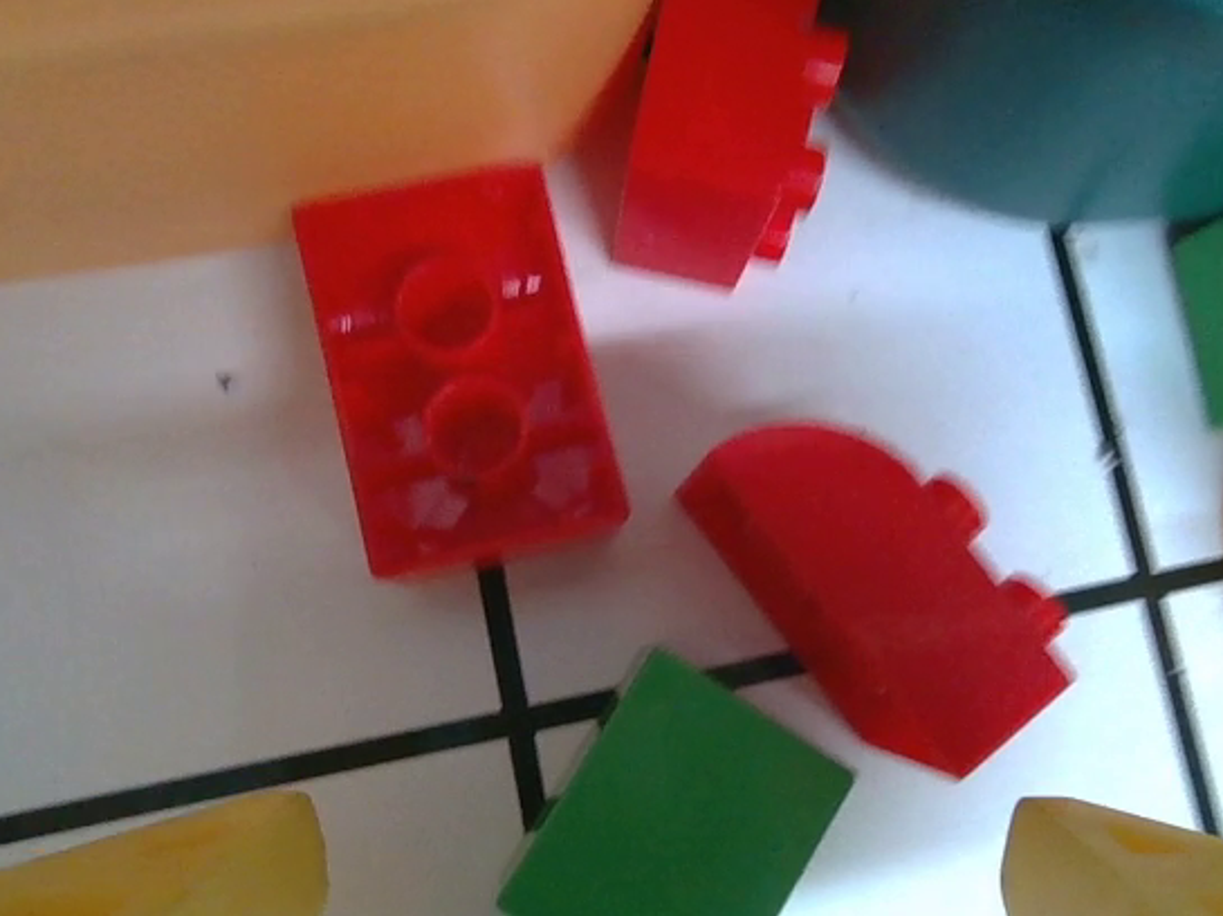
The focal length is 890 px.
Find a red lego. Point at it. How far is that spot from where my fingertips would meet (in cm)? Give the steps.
Where the fingertips would meet: pixel (664, 840), depth: about 9.4 cm
Red lego: pixel (447, 326), depth: about 11.1 cm
Forward = object depth - fingertip depth = 11.1 - 9.4 = 1.7 cm
Right of the fingertips: about -2.7 cm
Down from the fingertips: about -5.8 cm
Total distance = sqrt(forward^2 + right^2 + down^2) = sqrt(1.7^2 + (-2.7)^2 + (-5.8)^2) = 6.6 cm
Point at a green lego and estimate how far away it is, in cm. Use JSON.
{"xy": [667, 858], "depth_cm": 11.1}
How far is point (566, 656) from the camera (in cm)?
12.8
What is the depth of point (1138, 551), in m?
0.139
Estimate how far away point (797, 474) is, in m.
0.104
